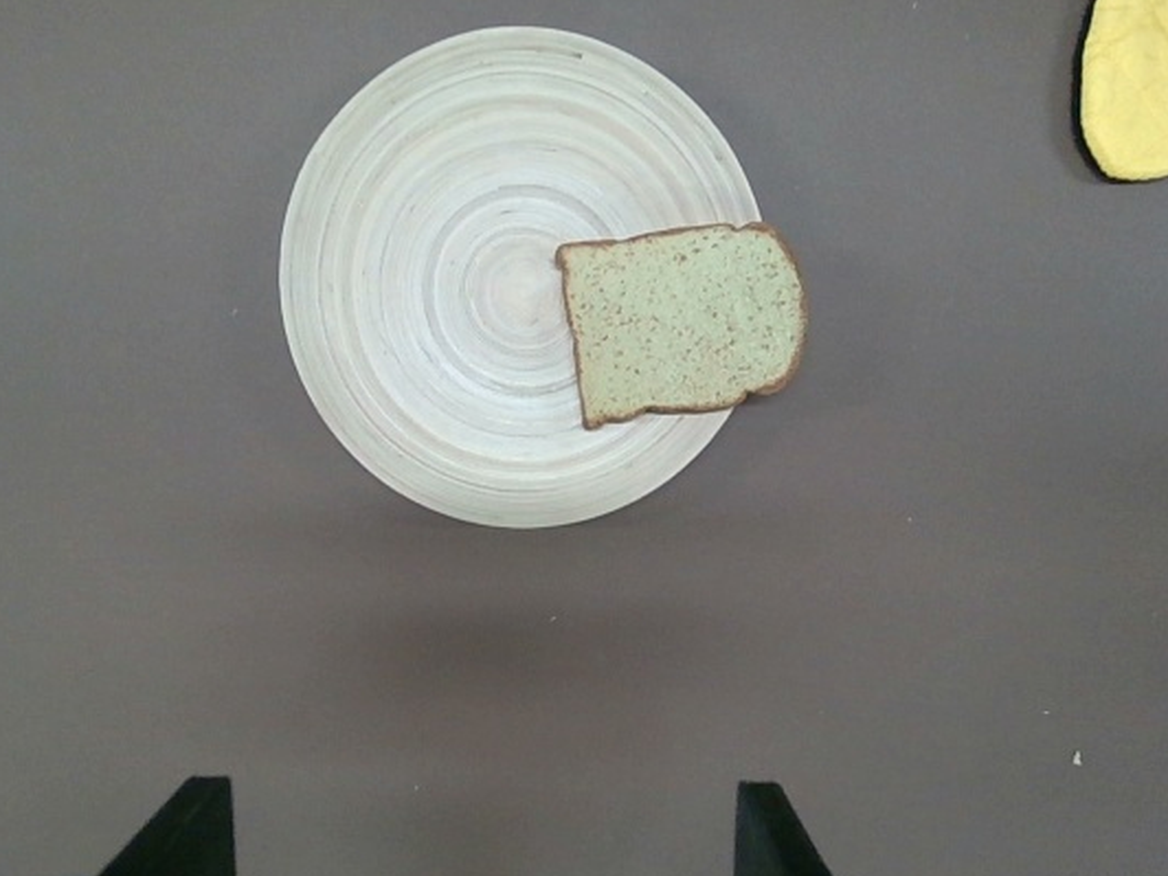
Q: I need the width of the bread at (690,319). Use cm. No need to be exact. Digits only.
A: 14
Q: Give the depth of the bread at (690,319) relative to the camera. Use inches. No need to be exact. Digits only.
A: 20
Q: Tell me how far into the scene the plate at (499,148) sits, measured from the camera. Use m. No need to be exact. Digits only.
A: 0.52
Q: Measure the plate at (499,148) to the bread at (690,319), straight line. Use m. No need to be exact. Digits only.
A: 0.16
